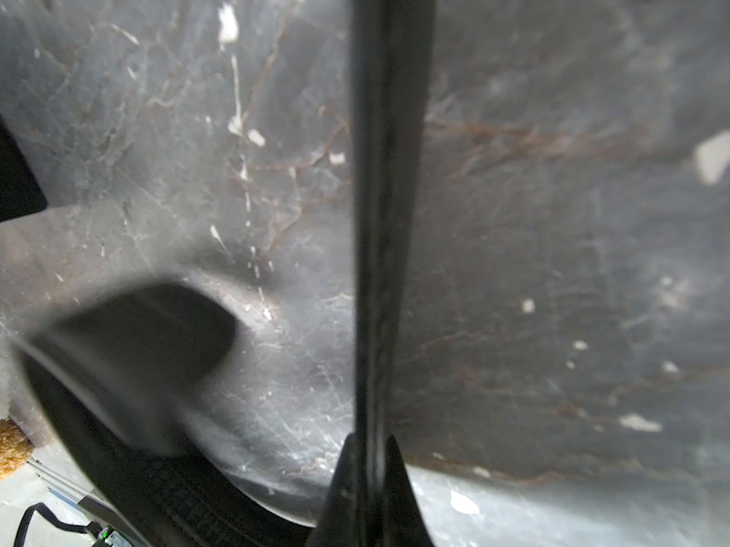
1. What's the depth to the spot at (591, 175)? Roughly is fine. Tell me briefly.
5 cm, roughly.
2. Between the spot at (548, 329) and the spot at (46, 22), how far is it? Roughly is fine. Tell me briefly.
My estimate is 15 cm.
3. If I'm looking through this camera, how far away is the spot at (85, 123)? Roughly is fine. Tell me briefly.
Looks like 10 cm.
